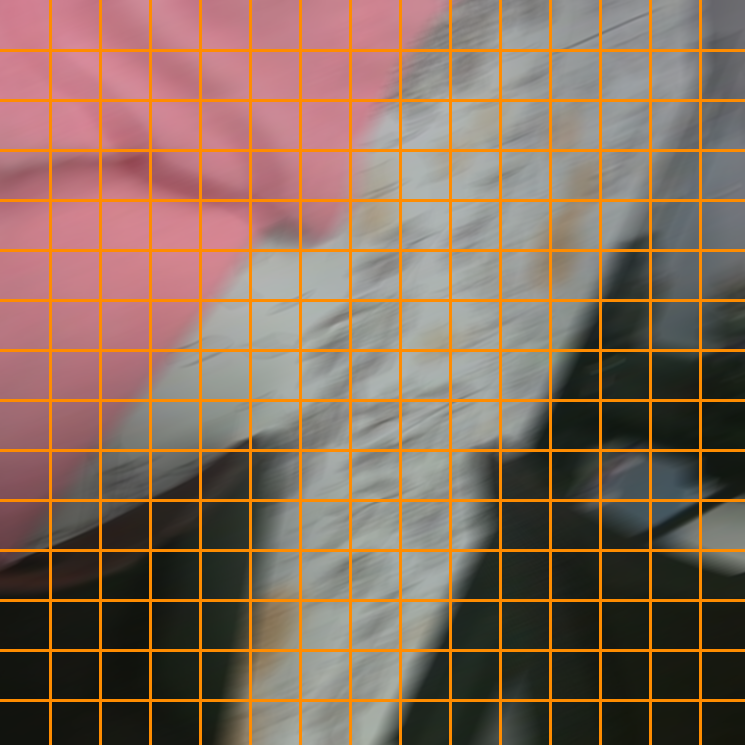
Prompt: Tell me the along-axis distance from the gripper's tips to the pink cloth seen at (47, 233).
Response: approximately 1.6 centimeters

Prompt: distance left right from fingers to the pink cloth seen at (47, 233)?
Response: left: 6.3 centimeters

